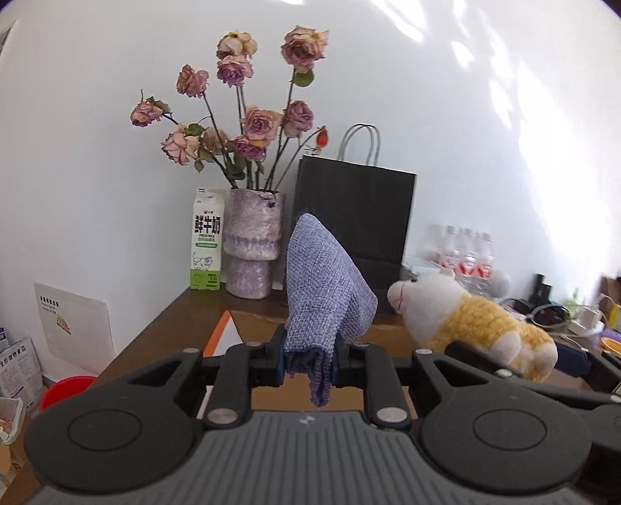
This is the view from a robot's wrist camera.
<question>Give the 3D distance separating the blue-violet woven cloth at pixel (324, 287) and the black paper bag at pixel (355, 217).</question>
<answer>50cm</answer>
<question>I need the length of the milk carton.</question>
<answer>23cm</answer>
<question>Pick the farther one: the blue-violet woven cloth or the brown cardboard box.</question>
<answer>the brown cardboard box</answer>
